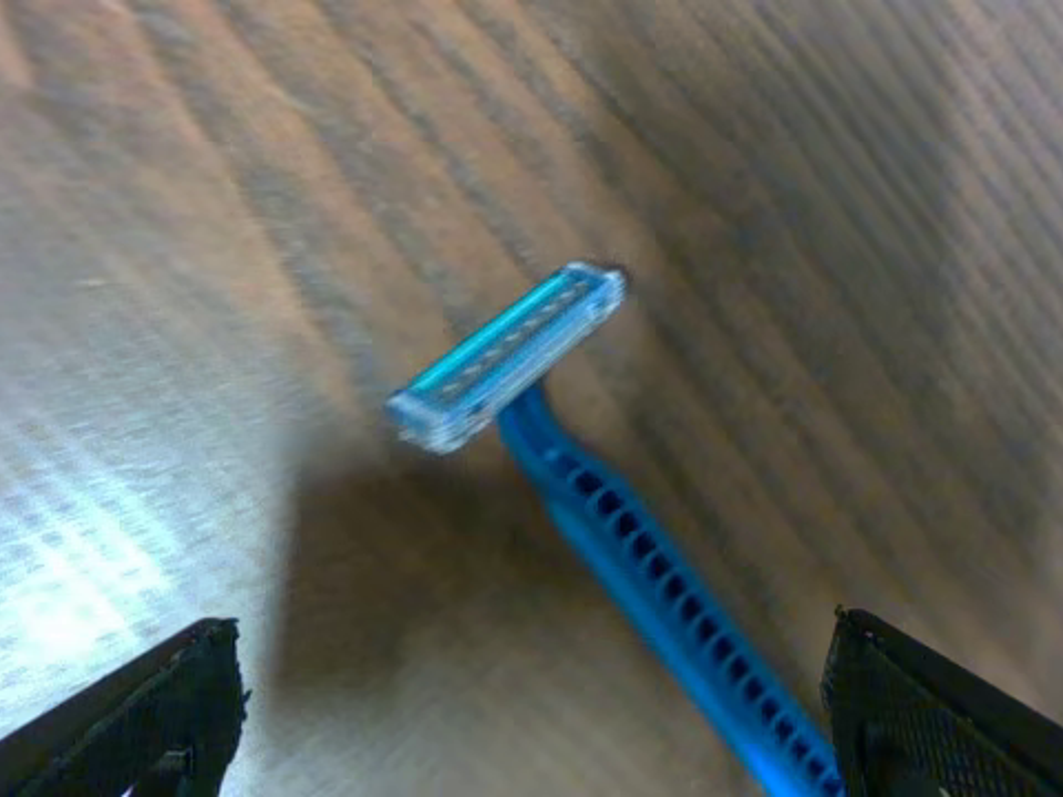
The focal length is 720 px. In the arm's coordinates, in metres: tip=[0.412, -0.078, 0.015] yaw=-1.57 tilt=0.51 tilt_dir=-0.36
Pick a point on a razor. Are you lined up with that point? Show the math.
Razor: pixel (568, 479)
Spot straight below the gripper: (484, 605)
Gap right in the picture ≈ 0.012 m
Gap up in the picture ≈ 0.021 m
Picture right, in the arm's axes = (cos(yaw), sin(yaw)) = (cos(-1.57), sin(-1.57)) = (0.001, -1.000)
Picture up, in the arm's axes = (-sin(yaw), cos(yaw)) = (1.000, 0.001)
Move = gap right × picture right + gap up × picture up = 0.012 × (0.001, -1.000) + 0.021 × (1.000, 0.001) = (0.021, -0.012) m
Target = tip + move = (0.412, -0.078) + (0.021, -0.012) = (0.433, -0.090) m
Distance to move = √(0.021² + (-0.012)²) = 0.024 m
Lined up (within 0.02 m)? 0.024 ≥ 0.02, so no
